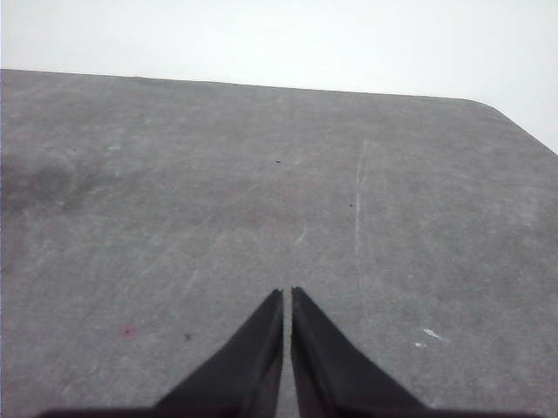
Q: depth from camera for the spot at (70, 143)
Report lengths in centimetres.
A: I'd estimate 45.6cm.
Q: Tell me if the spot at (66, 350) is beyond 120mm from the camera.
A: yes
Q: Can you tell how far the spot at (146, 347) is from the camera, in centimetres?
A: Depth: 23.7cm.
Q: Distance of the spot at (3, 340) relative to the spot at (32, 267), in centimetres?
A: About 6.5cm, straight-line.
